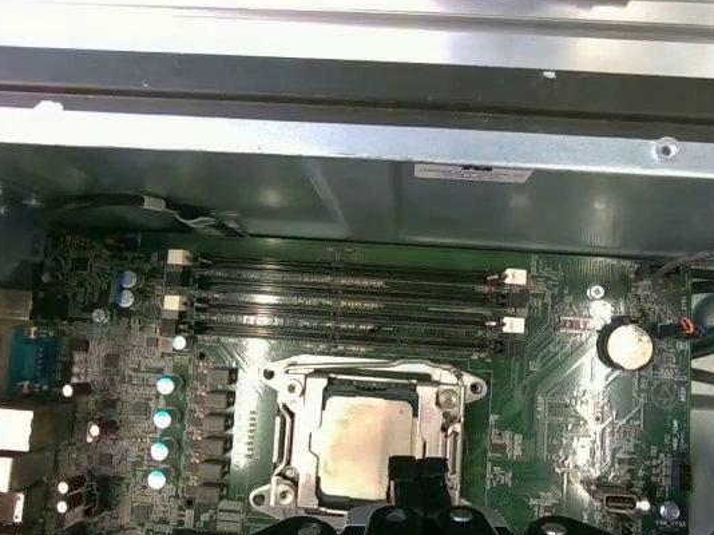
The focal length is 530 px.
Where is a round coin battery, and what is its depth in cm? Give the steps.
Pixel: (623, 344)
Opposite edges: (598, 345), (654, 345)
Size in the image = 654 - 598 = 56 px
Actual size ~ 2.4 cm
Distance = focal length * actual size / size in the image = 530 * 2.4 / 56 = 22.7 cm
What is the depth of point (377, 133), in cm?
9.8
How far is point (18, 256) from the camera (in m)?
0.201
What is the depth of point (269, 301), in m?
0.244
